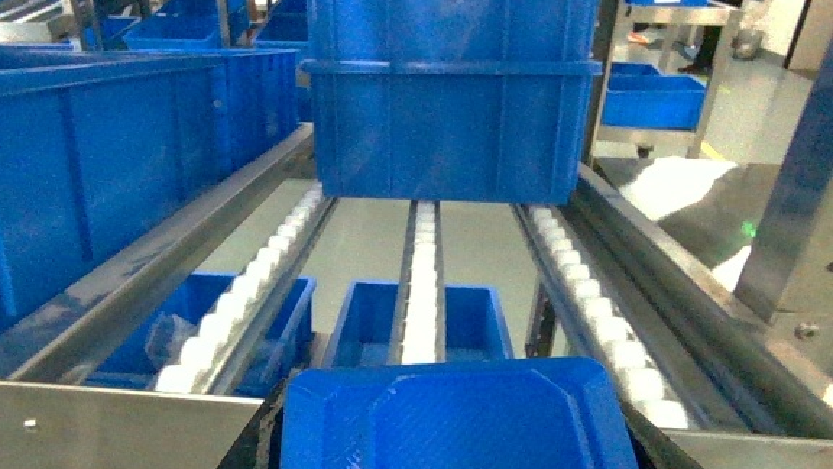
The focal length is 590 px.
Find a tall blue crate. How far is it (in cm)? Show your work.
Location: (450, 52)
Edges: (305, 55), (589, 55)
Size in the image = 589 − 305 = 284 px
Actual size ≈ 33.1 cm
Distance from the camera = focal length × actual size / size in the image = 590 × 33.1 / 284 = 68.8 cm
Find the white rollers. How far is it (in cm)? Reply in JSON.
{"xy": [421, 284], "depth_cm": 51.8}
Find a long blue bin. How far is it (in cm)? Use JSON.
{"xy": [67, 183], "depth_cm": 46.1}
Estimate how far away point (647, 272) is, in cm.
55.8
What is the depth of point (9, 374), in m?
0.34
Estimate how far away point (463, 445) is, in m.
0.07
